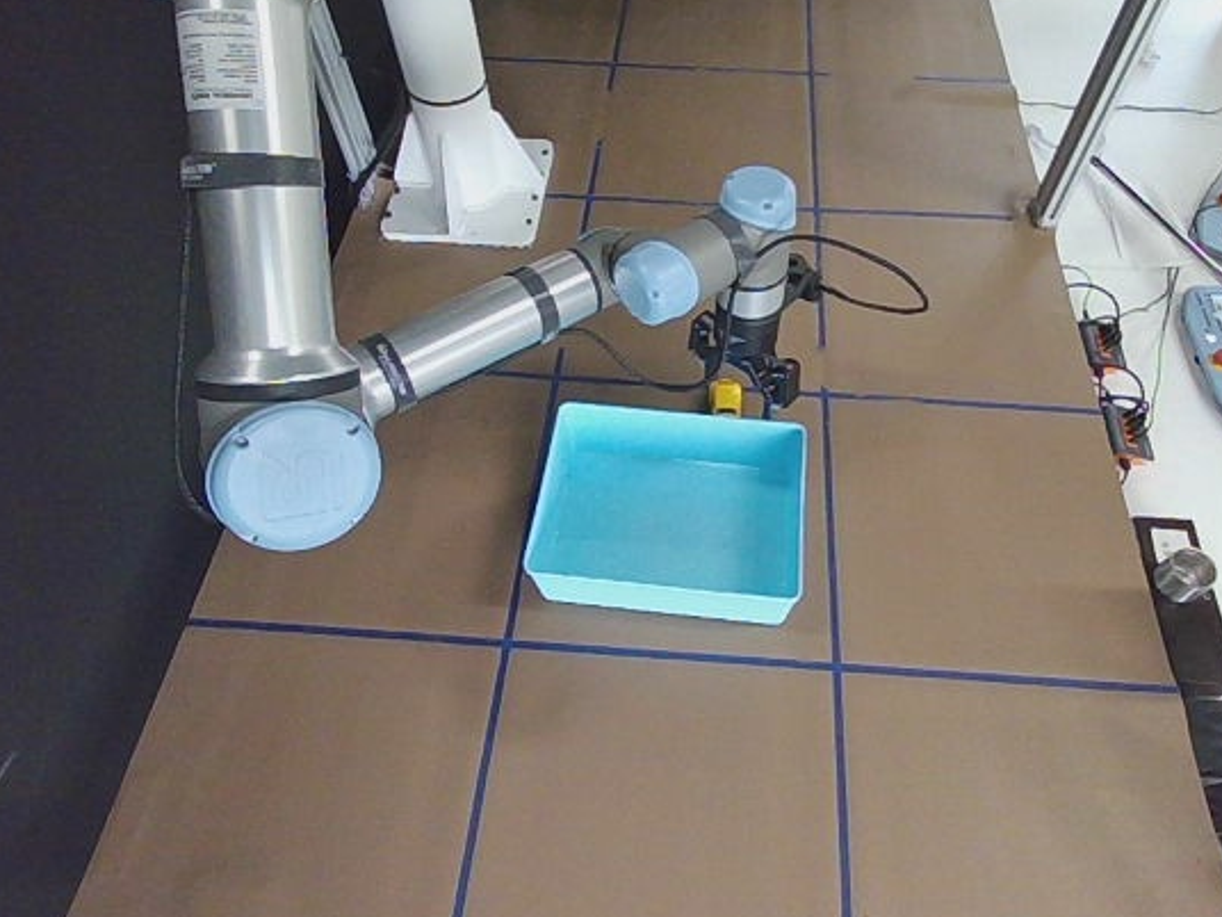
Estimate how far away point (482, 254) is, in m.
1.401
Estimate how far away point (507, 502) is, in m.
1.136
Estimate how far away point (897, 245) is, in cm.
141.7
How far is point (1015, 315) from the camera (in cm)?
132.4
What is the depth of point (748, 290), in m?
0.879
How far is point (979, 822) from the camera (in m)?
0.911
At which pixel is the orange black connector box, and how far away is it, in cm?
(1102, 338), 138.3 cm
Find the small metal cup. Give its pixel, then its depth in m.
(1186, 573), 1.089 m
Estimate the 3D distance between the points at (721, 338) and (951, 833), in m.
0.591
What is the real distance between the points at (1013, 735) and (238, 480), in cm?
85.3
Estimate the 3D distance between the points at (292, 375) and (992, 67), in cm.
159.5
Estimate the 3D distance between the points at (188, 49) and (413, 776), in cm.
75.1
